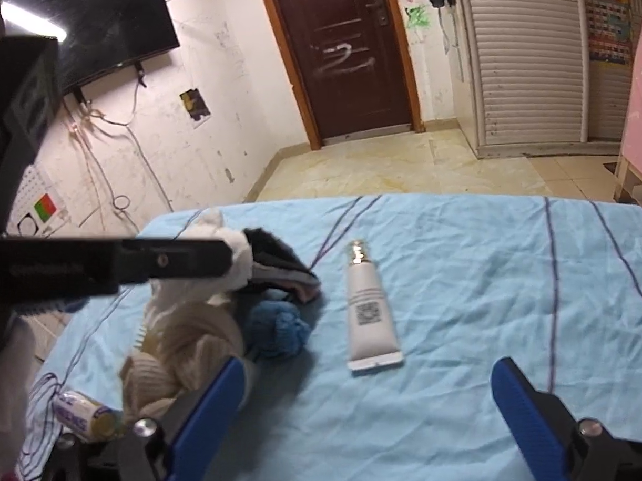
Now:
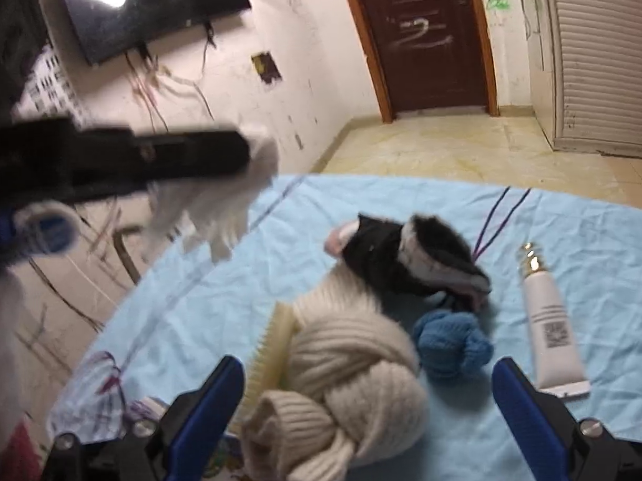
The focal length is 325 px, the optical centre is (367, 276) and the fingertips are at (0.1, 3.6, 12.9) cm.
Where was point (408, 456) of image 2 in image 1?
[241, 421]
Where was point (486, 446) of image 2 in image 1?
[306, 410]
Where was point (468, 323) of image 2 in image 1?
[279, 308]
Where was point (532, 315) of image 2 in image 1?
[349, 299]
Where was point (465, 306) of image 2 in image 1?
[294, 298]
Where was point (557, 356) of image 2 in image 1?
[369, 331]
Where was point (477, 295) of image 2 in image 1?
[302, 288]
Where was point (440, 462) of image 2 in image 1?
[266, 426]
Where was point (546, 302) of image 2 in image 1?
[361, 287]
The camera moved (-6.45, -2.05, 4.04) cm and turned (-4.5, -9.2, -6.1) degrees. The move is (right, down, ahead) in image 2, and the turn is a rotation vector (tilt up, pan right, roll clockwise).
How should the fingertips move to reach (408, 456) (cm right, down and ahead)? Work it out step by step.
In image 1: (241, 421)
Lens distortion: too large to triangulate
Depth ≈ 12.7 cm
Right of the camera ≈ 1.8 cm
Down from the camera ≈ 8.0 cm
From the fingertips = (right, down, depth) - fingertips = (1.8, 8.0, 12.7) - (0.1, 3.6, 12.9) = (1.7, 4.4, -0.2) cm
Would the fingertips close on that exact spot? no
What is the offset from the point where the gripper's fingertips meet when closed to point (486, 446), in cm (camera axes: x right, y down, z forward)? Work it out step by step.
In image 1: (306, 410)
Lens distortion: too large to triangulate
Depth ≈ 12.1 cm
Right of the camera ≈ 5.2 cm
Down from the camera ≈ 7.5 cm
From the fingertips = (right, down, depth) - fingertips = (5.2, 7.5, 12.1) - (0.1, 3.6, 12.9) = (5.1, 3.9, -0.8) cm
Would the fingertips close on that exact spot? no
